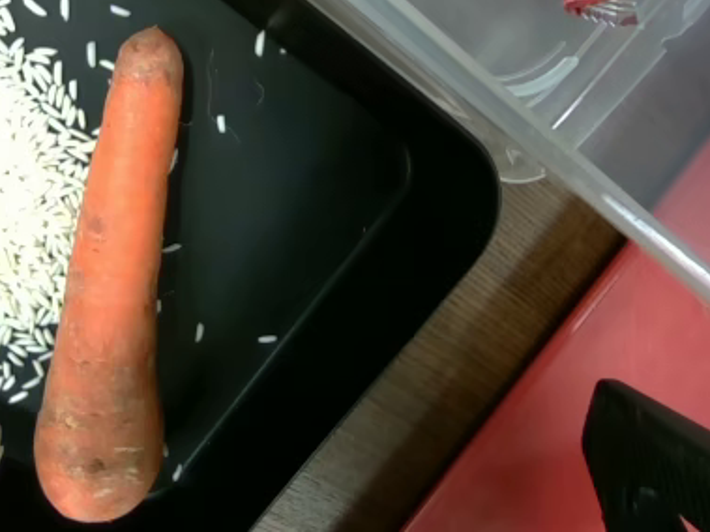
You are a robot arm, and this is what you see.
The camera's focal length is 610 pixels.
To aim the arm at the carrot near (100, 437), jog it 5 cm to the left and 6 cm down.
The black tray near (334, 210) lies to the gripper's right.
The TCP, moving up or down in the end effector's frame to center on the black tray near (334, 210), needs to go 2 cm down.
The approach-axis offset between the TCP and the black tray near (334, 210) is 11 cm.
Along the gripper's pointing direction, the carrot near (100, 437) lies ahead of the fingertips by 5 cm.
